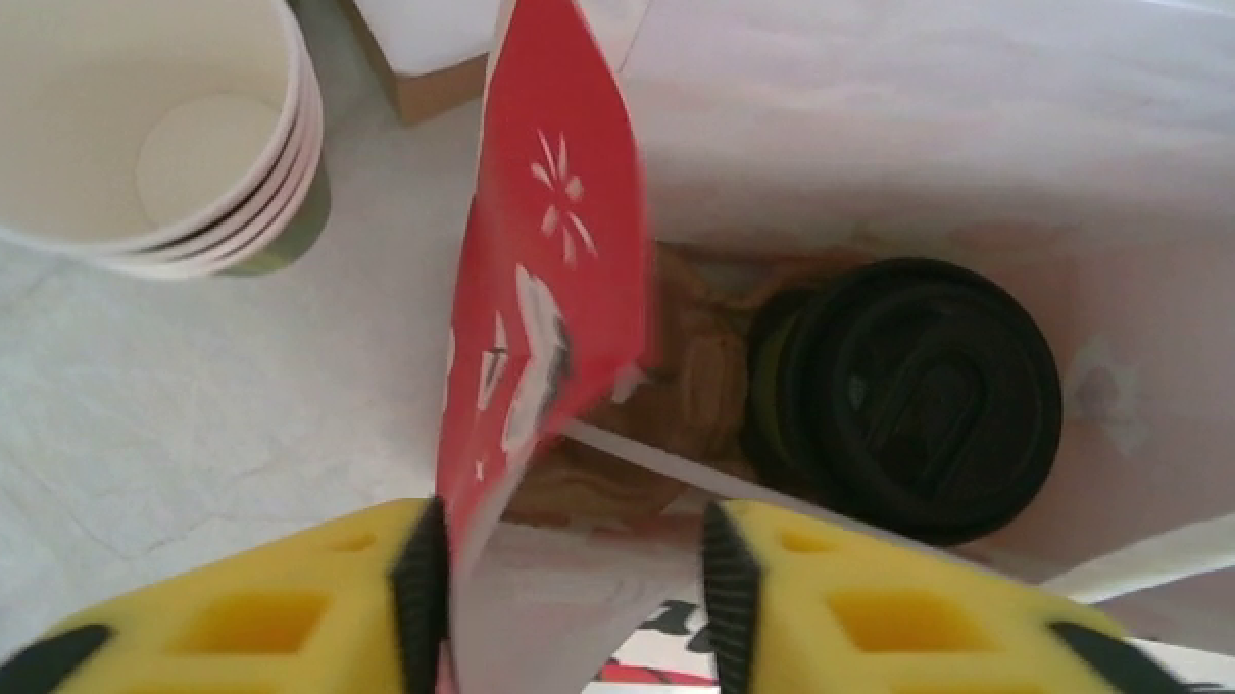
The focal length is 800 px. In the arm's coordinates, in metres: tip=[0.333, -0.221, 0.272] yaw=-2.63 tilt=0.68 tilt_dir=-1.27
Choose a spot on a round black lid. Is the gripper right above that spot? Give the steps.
Round black lid: at (907, 397)
Where the gripper would land: (472, 444)
Gap right in the image ≈ 0.123 m
Gap up in the image ≈ 0.017 m
Image right, in the arm's axes = (cos(yaw), sin(yaw)) = (cos(-2.63), sin(-2.63)) = (-0.872, -0.490)
Image up, in the arm's axes = (-sin(yaw), cos(yaw)) = (0.490, -0.872)
Move = gap right × image right + gap up × image up = 0.123 × (-0.872, -0.490) + 0.017 × (0.490, -0.872) = (-0.099, -0.075) m
Target = tip + move = (0.333, -0.221) + (-0.099, -0.075) = (0.234, -0.296) m
Length of the move = √((-0.099)² + (-0.075)²) = 0.124 m
Lined up (within 0.02 m)? 0.124 ≥ 0.02, so no
